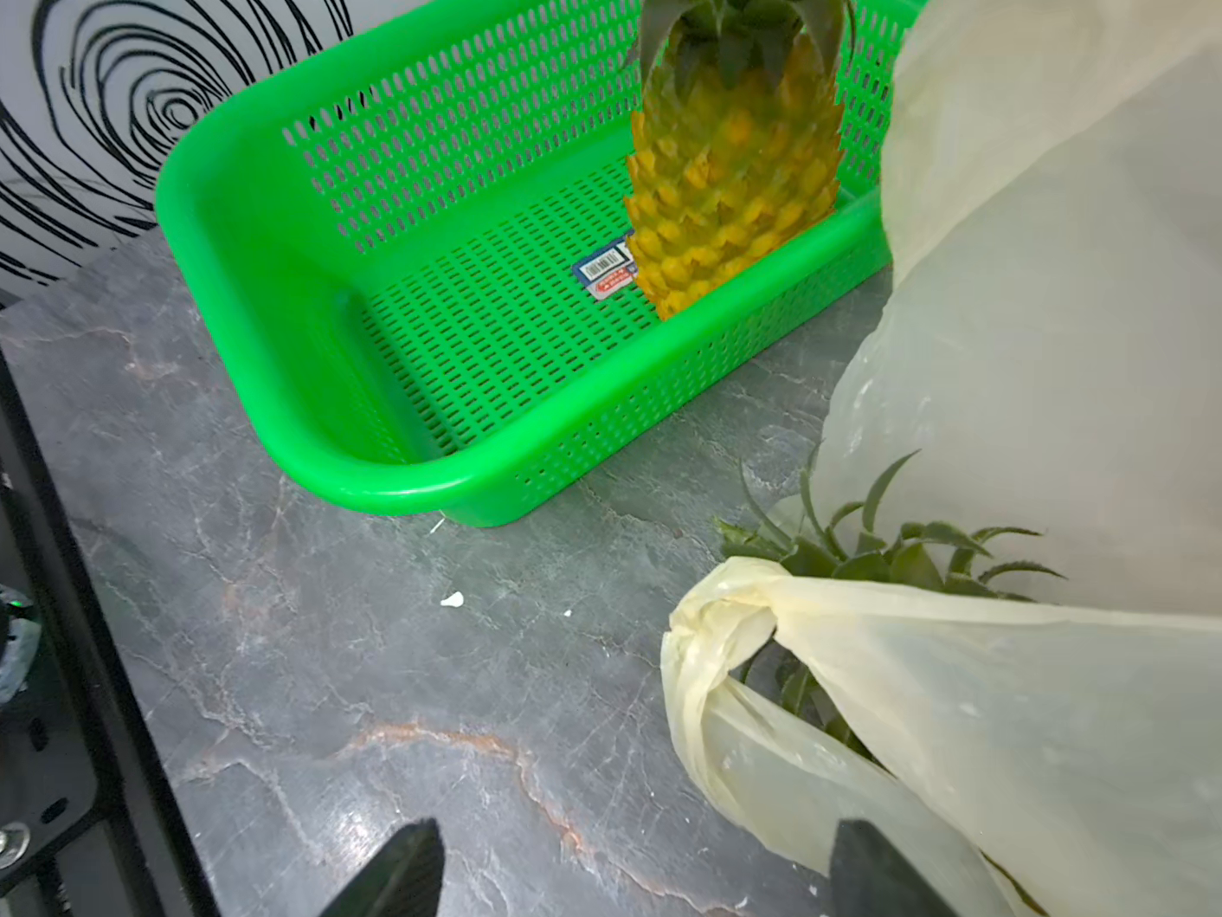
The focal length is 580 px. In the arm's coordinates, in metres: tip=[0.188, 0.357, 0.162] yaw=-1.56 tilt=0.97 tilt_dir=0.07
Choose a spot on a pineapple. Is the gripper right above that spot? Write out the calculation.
Pineapple: pixel (732, 164)
Spot straight below the gripper: (673, 854)
Error right in the image ≈ 0.032 m
Error up in the image ≈ 0.217 m
Image right, in the arm's axes = (cos(yaw), sin(yaw)) = (cos(-1.56), sin(-1.56)) = (0.011, -1.000)
Image up, in the arm's axes = (-sin(yaw), cos(yaw)) = (1.000, 0.011)
Move = error right × image right + error up × image up = 0.032 × (0.011, -1.000) + 0.217 × (1.000, 0.011) = (0.217, -0.030) m
Target = tip + move = (0.188, 0.357) + (0.217, -0.030) = (0.405, 0.327) m
Length of the move = √(0.217² + (-0.030)²) = 0.219 m
Lined up (within 0.02 m)? 0.219 ≥ 0.02, so no
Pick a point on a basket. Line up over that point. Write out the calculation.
Basket: pixel (386, 203)
Spot straight below the gripper: (673, 854)
Error right in the image ≈ -0.164 m
Error up in the image ≈ 0.321 m
Image right, in the arm's axes = (cos(yaw), sin(yaw)) = (cos(-1.56), sin(-1.56)) = (0.011, -1.000)
Image up, in the arm's axes = (-sin(yaw), cos(yaw)) = (1.000, 0.011)
Move = error right × image right + error up × image up = -0.164 × (0.011, -1.000) + 0.321 × (1.000, 0.011) = (0.319, 0.168) m
Target = tip + move = (0.188, 0.357) + (0.319, 0.168) = (0.507, 0.525) m
Length of the move = √(0.319² + 0.168²) = 0.361 m
Lined up already (within 0.02 m)? 0.361 ≥ 0.02, so no
